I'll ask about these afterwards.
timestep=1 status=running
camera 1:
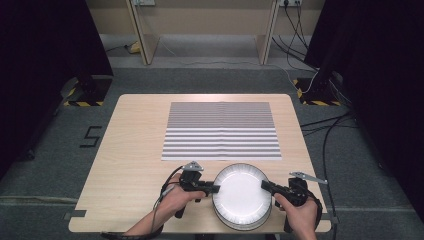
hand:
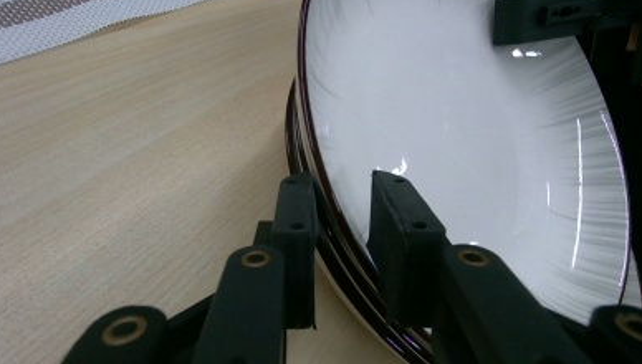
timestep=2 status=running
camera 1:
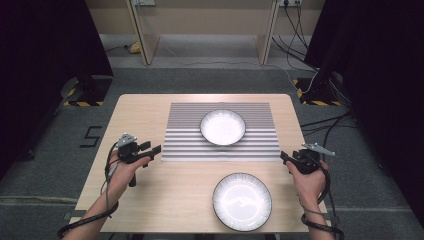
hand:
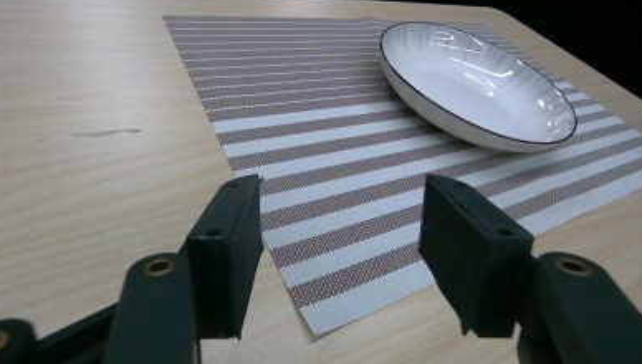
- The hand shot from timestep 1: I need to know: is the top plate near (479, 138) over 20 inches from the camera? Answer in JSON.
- {"value": false}
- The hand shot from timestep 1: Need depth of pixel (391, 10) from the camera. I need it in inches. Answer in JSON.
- {"value_in": 6.4}
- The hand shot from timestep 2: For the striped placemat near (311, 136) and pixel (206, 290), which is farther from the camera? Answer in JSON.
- {"value": "striped placemat near (311, 136)"}
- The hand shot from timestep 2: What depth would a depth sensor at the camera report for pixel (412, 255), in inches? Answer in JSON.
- {"value_in": 8.2}
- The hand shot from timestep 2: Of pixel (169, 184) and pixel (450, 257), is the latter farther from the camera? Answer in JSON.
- {"value": false}
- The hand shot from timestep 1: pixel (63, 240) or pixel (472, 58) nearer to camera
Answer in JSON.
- {"value": "pixel (63, 240)"}
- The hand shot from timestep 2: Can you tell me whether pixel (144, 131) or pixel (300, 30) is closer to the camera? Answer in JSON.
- {"value": "pixel (144, 131)"}
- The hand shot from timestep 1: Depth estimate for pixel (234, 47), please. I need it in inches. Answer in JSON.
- {"value_in": 7.2}
